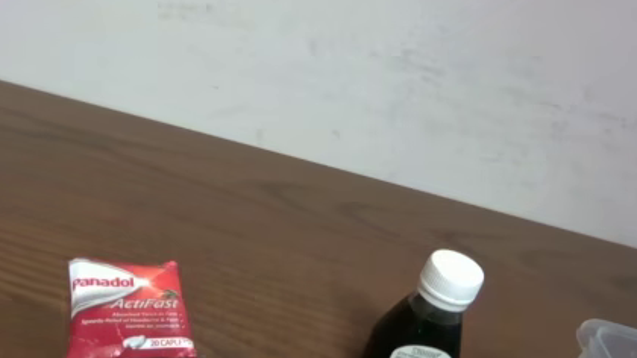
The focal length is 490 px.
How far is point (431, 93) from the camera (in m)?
0.55
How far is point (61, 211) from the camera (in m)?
0.42
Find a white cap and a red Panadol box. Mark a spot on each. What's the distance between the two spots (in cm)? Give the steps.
White cap: pixel (451, 279), depth ≈ 25.5 cm
Red Panadol box: pixel (129, 328), depth ≈ 27.5 cm
Difference across the image ≈ 17.4 cm
Depth difference = 27.5 - 25.5 = 2.0 cm
Distance = sqrt(difference across the image^2 + depth difference^2) = sqrt(17.4^2 + 2.0^2) = 17.5 cm
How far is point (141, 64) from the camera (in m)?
0.59
